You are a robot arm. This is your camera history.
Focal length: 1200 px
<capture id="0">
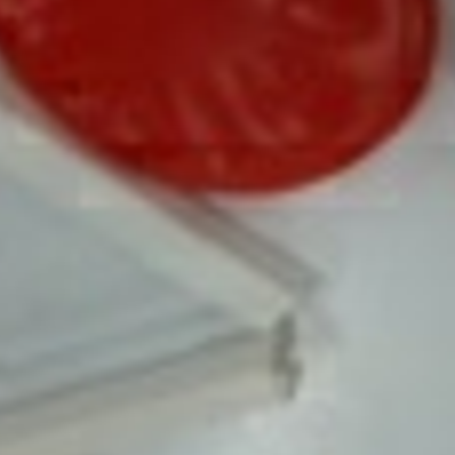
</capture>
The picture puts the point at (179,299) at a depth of 8.0 in.
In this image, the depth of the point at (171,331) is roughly 8.1 in.
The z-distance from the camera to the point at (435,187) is 7.0 in.
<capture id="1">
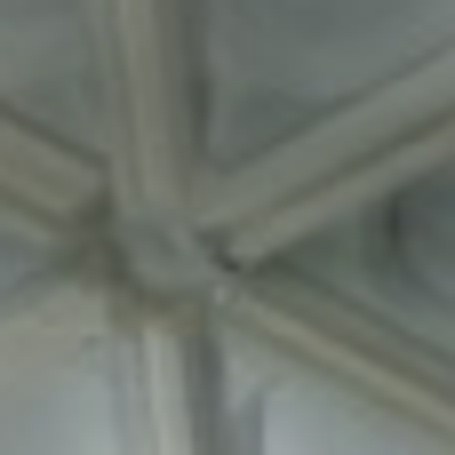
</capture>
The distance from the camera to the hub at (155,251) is 5.9 in.
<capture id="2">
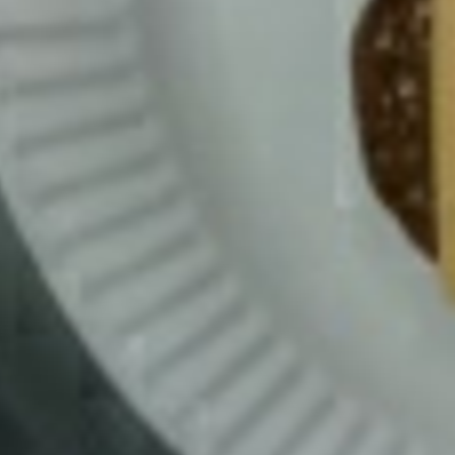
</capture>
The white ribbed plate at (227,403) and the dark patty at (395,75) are 2.8 in apart.
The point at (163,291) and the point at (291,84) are 1.7 in apart.
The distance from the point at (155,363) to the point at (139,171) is 1.3 in.
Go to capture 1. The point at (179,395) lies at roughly 6.0 in from the camera.
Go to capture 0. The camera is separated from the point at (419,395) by 8.0 in.
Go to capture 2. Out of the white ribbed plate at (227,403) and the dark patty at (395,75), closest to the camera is the dark patty.
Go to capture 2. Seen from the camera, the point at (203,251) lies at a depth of 8.4 in.
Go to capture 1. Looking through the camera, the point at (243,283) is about 5.8 in away.
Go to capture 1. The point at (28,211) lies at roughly 5.7 in from the camera.
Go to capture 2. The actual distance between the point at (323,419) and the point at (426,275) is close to 1.3 in.
